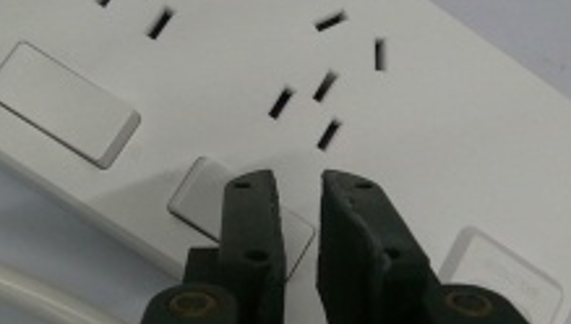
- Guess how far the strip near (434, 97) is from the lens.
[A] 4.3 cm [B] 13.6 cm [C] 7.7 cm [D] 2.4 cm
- [B] 13.6 cm
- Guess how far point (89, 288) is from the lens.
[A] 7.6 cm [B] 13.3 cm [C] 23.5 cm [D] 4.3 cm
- [B] 13.3 cm
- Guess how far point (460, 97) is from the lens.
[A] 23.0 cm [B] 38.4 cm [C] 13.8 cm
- [C] 13.8 cm
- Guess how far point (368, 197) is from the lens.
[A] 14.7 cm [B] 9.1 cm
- [B] 9.1 cm
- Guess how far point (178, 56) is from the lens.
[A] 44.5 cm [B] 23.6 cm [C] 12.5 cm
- [C] 12.5 cm
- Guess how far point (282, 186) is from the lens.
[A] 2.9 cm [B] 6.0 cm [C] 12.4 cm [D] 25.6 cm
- [C] 12.4 cm
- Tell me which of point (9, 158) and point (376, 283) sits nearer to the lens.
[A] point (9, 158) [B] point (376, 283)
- [B] point (376, 283)
